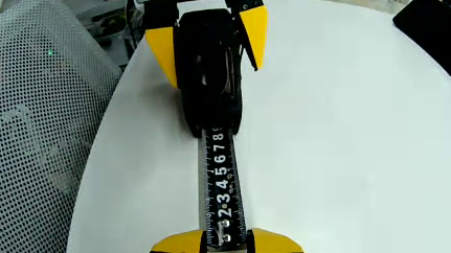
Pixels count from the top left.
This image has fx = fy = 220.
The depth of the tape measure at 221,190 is 14 centimetres.
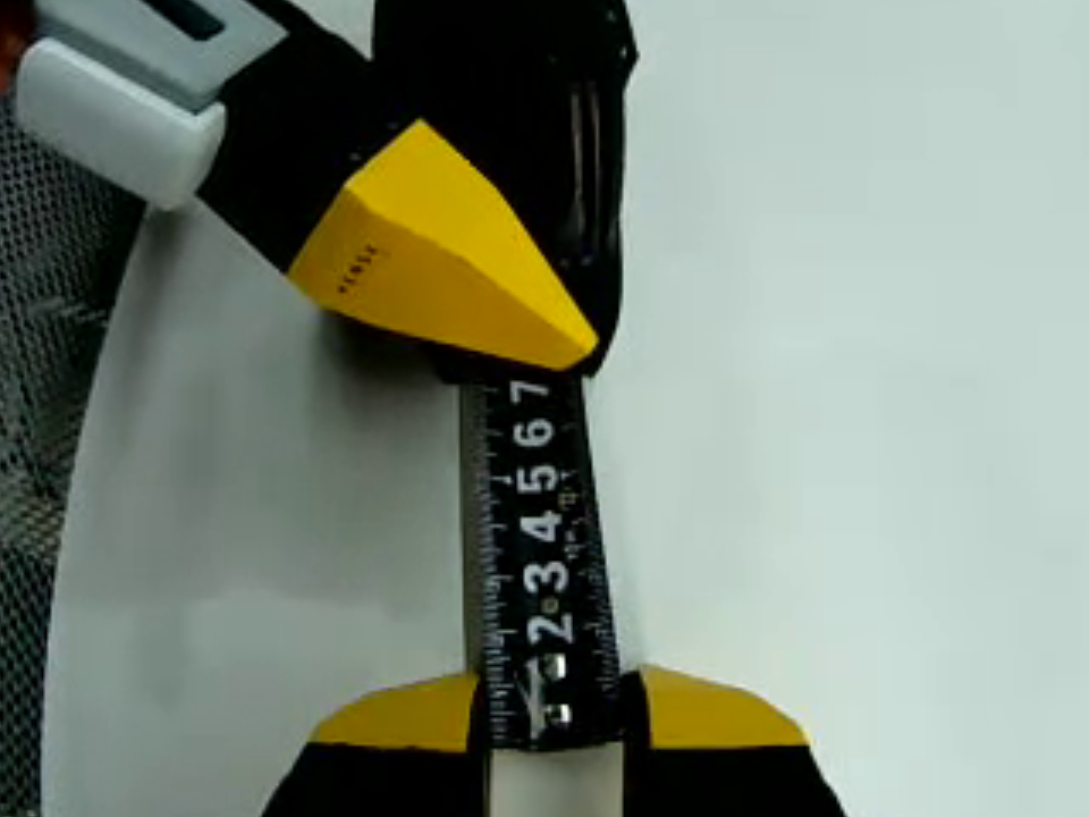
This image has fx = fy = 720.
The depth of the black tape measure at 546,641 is 11 centimetres.
